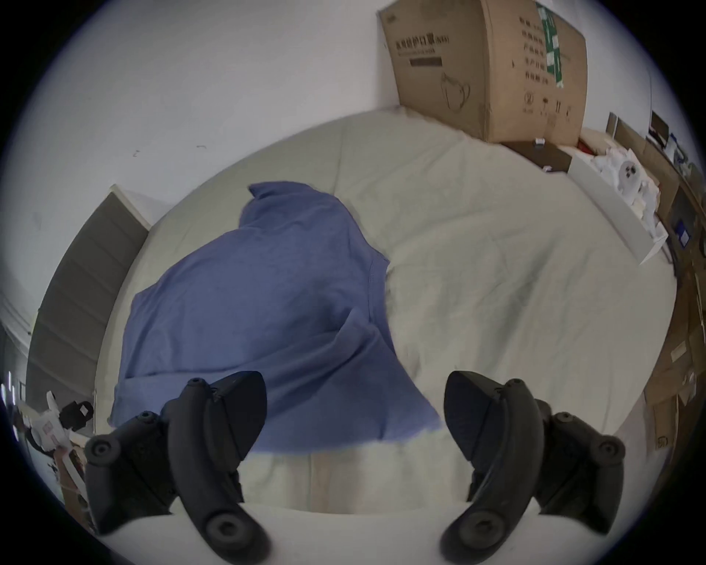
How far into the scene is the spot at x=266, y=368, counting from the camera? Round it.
8 inches
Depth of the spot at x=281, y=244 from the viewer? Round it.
12 inches
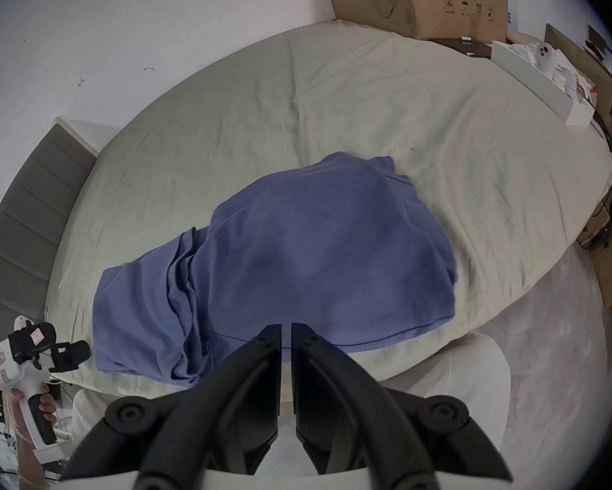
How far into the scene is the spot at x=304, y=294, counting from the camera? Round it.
6 inches
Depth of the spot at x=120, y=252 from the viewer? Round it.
11 inches
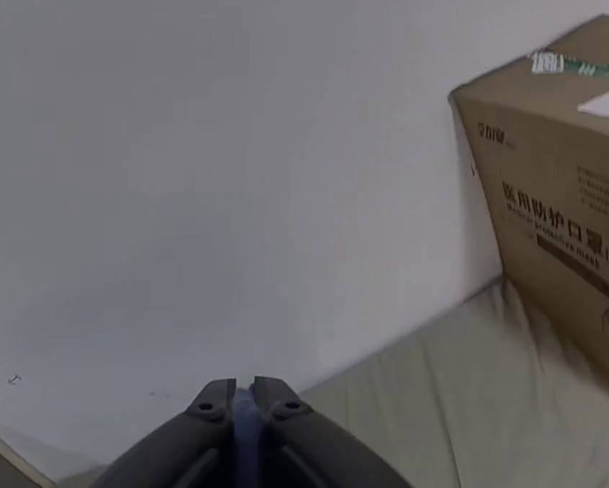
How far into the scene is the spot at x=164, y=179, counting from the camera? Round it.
29 inches
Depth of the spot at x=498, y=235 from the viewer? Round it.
37 inches
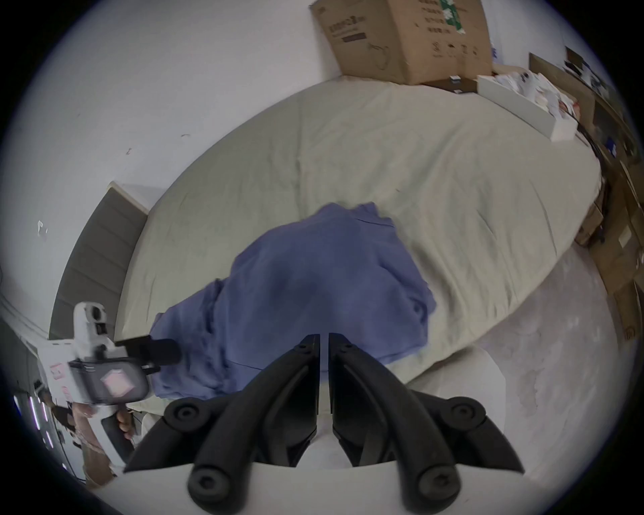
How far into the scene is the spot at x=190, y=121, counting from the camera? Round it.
27 inches
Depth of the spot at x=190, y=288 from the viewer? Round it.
12 inches
